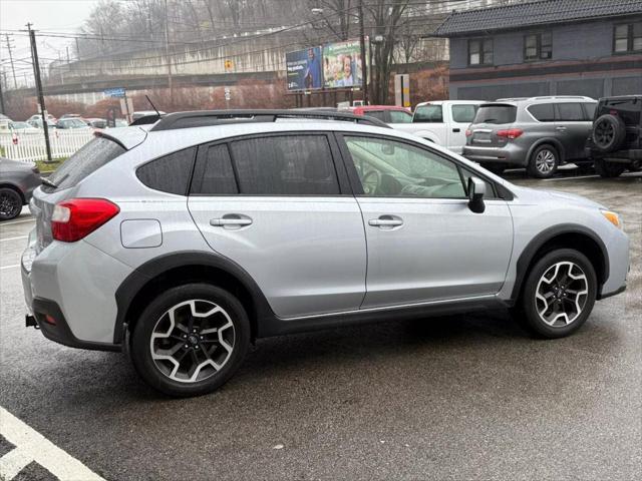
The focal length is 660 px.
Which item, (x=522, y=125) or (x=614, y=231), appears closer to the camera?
(x=614, y=231)

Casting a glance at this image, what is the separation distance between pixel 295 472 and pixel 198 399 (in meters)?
1.05

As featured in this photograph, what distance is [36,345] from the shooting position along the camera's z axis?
4.96 m

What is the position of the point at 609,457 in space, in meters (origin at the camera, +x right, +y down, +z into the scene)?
(1.40, 1.06, 3.19)

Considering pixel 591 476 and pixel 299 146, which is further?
pixel 299 146

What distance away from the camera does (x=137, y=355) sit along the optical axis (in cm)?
373

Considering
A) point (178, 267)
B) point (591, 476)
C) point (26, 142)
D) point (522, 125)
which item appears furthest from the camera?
point (26, 142)

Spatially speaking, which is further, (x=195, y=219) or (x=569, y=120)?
(x=569, y=120)

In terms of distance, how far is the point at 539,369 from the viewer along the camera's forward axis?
4289mm

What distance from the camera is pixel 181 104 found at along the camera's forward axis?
2980 inches

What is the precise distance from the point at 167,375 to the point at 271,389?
0.65 m

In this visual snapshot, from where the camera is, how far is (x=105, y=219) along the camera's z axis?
3.63 m

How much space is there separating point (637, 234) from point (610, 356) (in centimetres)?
468

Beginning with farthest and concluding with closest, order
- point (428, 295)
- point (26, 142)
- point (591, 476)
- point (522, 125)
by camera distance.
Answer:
1. point (26, 142)
2. point (522, 125)
3. point (428, 295)
4. point (591, 476)

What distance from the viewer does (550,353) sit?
4.57 meters

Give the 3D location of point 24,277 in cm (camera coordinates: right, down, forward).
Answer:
(-186, 23, 412)

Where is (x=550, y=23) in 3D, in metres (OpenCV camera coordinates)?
(11.68, -11.07, 33.38)

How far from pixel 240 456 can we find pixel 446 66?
5847cm

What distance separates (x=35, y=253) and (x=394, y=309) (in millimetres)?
2290

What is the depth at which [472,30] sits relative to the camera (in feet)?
116

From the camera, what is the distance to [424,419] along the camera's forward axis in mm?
3598

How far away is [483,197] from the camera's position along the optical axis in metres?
4.55

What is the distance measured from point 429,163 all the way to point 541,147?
11.3 metres
